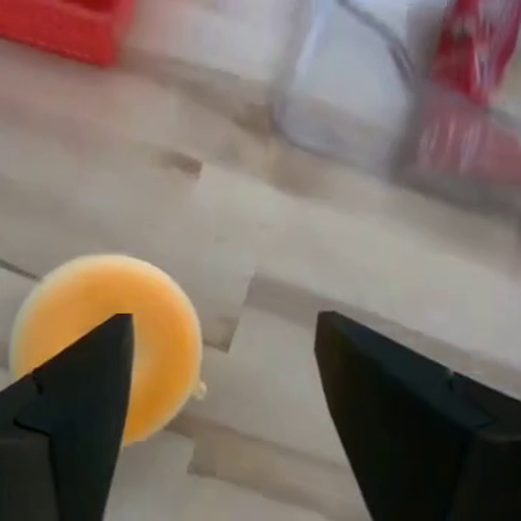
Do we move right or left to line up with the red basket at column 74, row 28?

Hmm, left.

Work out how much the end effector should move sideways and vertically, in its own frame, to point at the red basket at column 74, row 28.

The gripper should go 66 millimeters left and 79 millimeters up.

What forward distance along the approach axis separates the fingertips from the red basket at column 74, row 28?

Approximately 148 millimeters.

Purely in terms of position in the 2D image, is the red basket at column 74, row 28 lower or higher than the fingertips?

The red basket at column 74, row 28 is higher in the 2D image.

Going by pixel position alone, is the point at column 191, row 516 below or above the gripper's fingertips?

The point at column 191, row 516 appears below the gripper's fingertips in the picture.

